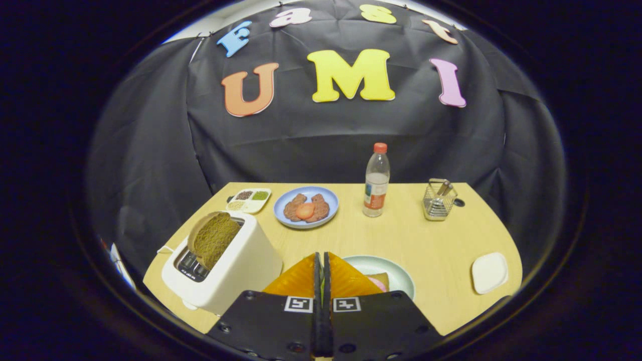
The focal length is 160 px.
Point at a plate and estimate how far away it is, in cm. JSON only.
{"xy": [308, 191], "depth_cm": 60.1}
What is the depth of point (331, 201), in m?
0.535
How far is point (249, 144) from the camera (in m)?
0.724
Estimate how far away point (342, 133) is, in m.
0.674
